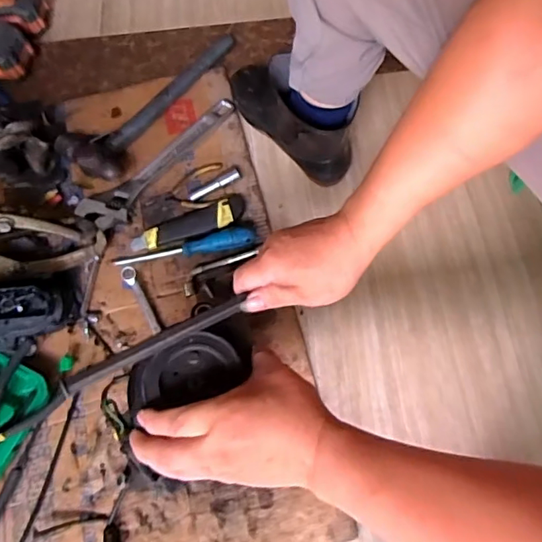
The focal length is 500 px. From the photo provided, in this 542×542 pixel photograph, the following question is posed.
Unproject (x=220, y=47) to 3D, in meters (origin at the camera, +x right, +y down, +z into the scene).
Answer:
(-0.085, -0.383, 0.815)

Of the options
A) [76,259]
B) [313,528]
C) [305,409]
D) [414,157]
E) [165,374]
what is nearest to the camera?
[414,157]

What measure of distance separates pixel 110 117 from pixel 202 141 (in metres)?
0.161

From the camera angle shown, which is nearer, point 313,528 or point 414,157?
point 414,157

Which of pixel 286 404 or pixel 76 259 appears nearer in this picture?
pixel 286 404

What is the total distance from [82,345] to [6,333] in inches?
3.41

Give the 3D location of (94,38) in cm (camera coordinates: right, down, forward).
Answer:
(-31.1, -41.7, 86.7)

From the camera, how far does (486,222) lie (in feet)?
2.352

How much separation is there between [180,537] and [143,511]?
0.052 metres

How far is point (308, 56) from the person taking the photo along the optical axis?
51.7 cm

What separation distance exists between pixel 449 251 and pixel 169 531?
19.04 inches

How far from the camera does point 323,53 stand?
0.496m

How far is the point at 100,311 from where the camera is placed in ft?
2.331

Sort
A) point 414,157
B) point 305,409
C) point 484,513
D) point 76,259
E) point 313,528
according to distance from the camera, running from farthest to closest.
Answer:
1. point 76,259
2. point 313,528
3. point 305,409
4. point 414,157
5. point 484,513

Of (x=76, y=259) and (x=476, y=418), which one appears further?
(x=76, y=259)

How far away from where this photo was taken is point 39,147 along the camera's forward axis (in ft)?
2.376

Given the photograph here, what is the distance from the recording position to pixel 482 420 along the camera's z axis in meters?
0.623

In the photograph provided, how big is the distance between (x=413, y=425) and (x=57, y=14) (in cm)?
87.2

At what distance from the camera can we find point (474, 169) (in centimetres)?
35.7

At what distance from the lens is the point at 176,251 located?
2.348 feet

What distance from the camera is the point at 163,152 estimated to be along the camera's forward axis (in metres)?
0.764

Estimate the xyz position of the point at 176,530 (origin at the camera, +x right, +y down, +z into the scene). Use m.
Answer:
(-0.101, 0.281, 0.627)

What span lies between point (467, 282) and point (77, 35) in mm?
784
